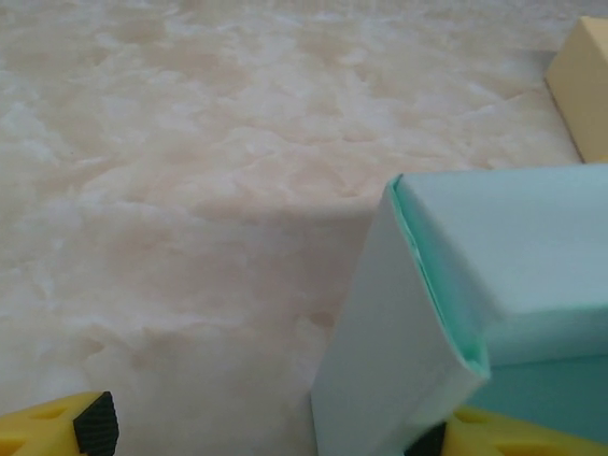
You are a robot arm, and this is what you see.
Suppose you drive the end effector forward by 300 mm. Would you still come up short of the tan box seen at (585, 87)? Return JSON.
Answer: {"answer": false}
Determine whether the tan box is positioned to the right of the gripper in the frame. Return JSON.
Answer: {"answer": true}
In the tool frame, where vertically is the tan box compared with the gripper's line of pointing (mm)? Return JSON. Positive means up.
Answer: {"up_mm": 56}
